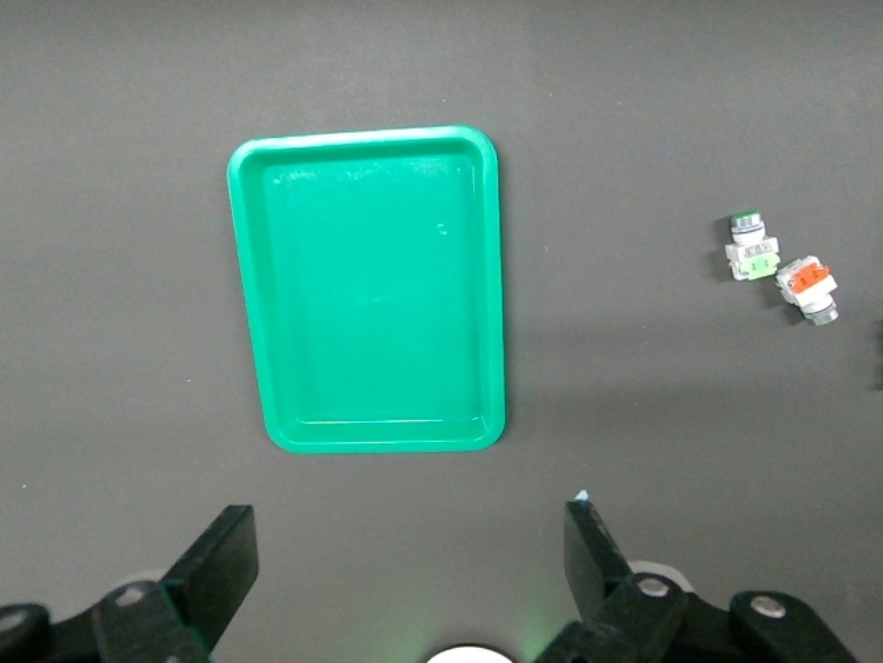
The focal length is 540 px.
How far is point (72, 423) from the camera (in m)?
0.636
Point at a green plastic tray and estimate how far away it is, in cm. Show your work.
Position in the image: (369, 228)
Edges: (360, 133), (379, 450)
Span in the image = √((379 − 360)² + (450 − 133)²) = 318 px
Actual span ≈ 32.8 cm
Distance = focal length × actual span / span in the image = 540 × 32.8 / 318 = 55.7 cm
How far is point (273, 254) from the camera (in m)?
0.565
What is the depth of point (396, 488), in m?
0.624
